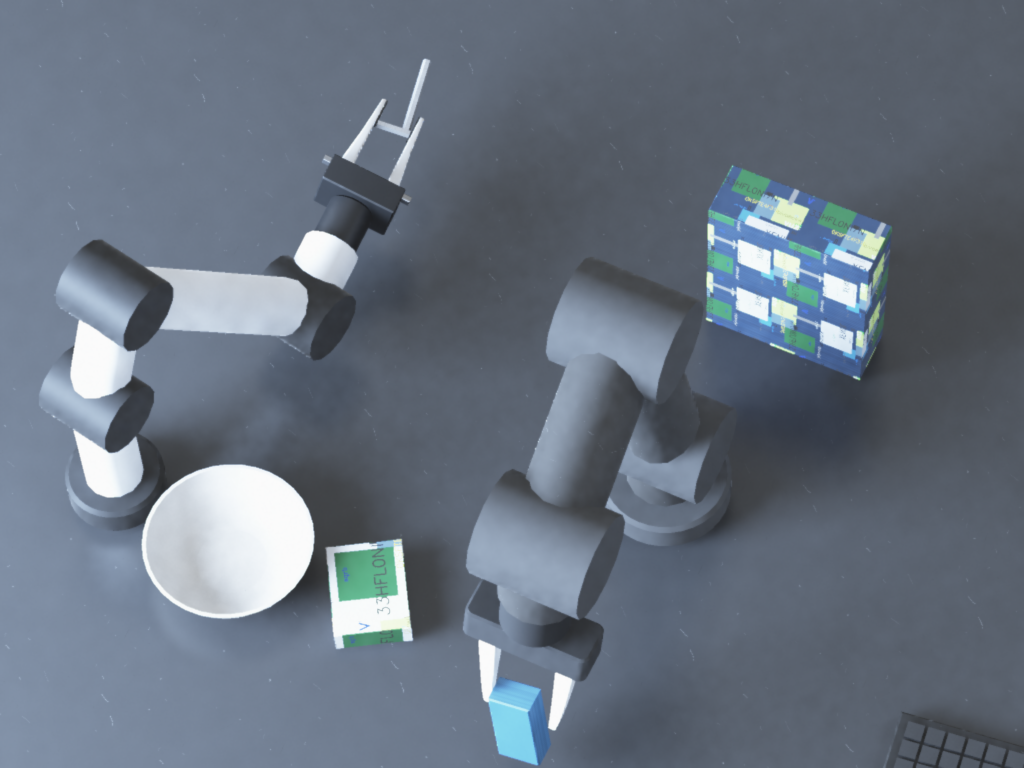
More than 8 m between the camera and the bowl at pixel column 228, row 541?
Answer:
no
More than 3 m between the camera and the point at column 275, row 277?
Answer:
yes
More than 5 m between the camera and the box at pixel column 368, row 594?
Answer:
no
